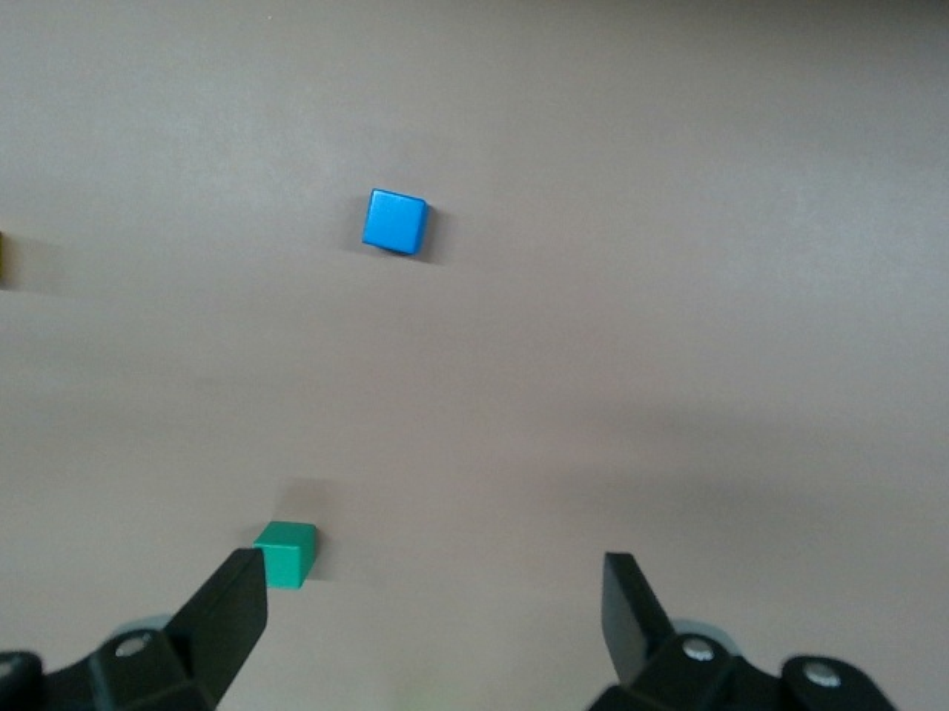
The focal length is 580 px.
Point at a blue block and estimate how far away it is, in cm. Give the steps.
Position in the image: (396, 215)
Edges: (367, 215), (424, 228)
Size in pixels = sqrt((424 - 367)**2 + (228 - 215)**2) = 58 px
Real size ~ 5.2 cm
Depth = focal length * real size / size in pixels = 580 * 5.2 / 58 = 52.0 cm
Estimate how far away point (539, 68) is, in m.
0.540
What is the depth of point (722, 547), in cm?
62.6
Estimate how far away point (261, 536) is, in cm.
59.7
